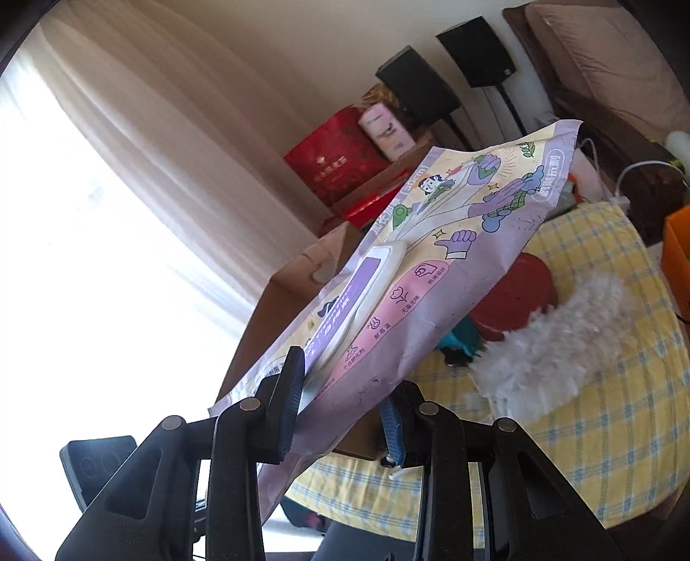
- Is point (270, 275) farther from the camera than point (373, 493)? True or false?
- true
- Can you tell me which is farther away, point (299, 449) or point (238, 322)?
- point (238, 322)
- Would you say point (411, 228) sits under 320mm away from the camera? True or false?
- true
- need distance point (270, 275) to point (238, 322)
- approximately 127mm
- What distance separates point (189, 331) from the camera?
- approximately 501mm
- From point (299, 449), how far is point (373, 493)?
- approximately 244mm
